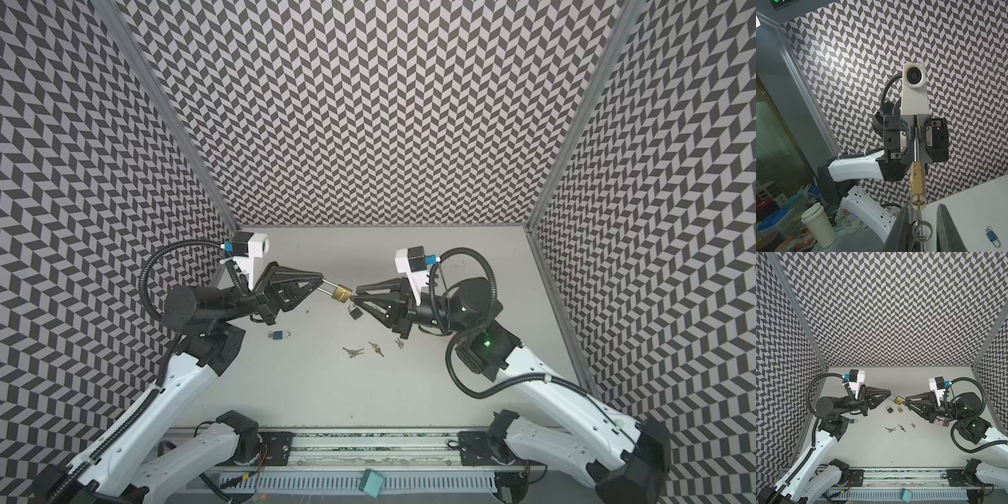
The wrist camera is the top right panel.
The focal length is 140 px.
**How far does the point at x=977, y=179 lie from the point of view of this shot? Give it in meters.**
0.644 meters

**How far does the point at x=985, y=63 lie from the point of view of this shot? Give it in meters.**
0.543 meters

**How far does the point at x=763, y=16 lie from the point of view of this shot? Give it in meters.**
0.654 meters

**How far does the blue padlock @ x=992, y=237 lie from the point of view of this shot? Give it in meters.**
0.364 meters

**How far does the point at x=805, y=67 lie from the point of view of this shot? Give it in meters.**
0.715 meters

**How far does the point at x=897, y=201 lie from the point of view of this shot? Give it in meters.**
0.752 meters

